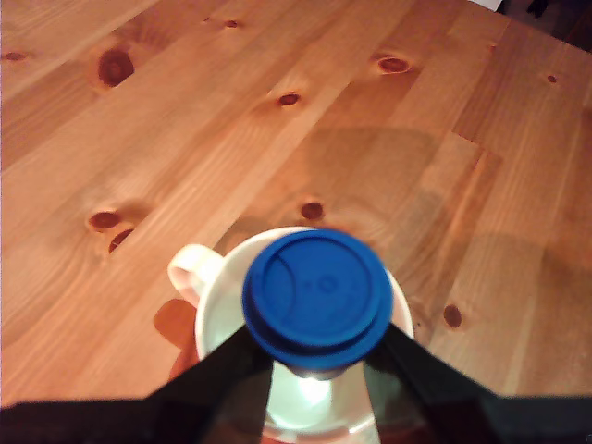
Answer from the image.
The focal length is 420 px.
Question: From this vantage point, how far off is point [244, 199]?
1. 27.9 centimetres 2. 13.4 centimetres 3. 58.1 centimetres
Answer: 1. 27.9 centimetres

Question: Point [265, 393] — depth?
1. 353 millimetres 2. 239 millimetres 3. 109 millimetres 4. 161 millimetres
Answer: 3. 109 millimetres

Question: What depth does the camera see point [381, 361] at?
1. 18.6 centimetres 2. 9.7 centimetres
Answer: 2. 9.7 centimetres

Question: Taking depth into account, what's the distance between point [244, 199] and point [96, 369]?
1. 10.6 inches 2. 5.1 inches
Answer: 2. 5.1 inches

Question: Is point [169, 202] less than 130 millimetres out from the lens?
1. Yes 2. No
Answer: 2. No

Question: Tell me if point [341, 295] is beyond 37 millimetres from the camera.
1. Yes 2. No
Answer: 1. Yes

